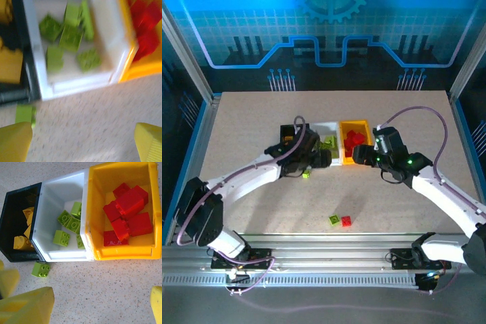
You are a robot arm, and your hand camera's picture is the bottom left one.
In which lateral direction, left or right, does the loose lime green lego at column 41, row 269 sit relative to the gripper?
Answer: left
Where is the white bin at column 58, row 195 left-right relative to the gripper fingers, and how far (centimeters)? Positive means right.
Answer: -10.7
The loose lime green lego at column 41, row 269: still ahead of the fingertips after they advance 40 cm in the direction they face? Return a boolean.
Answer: false
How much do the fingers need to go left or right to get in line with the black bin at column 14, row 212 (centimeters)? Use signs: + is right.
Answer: -23.3
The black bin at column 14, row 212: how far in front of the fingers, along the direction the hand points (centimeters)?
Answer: 28.7
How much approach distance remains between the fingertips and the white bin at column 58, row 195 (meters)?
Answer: 0.288
